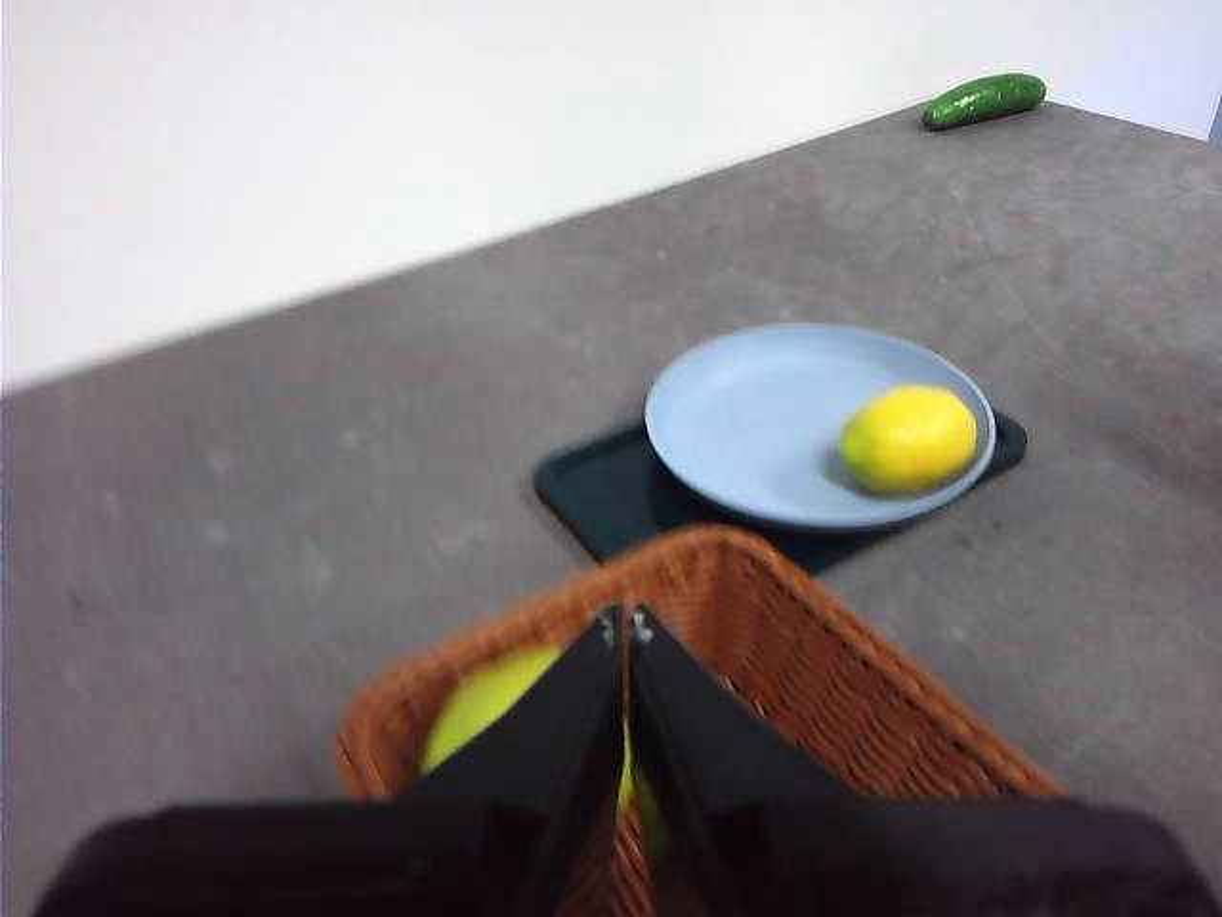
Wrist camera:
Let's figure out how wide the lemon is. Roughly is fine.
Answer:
I'd estimate 7 centimetres.
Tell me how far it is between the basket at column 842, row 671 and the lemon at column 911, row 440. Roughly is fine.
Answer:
16 centimetres or so.
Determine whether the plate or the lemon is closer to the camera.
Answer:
the lemon
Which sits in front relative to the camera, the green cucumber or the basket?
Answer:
The basket, I think.
